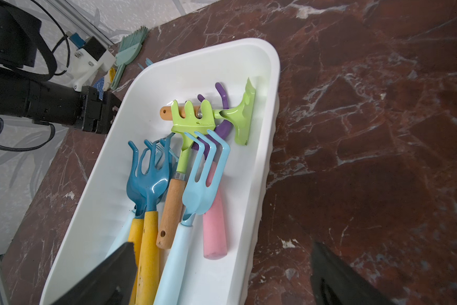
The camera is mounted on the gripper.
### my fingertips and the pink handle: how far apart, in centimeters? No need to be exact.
10 cm

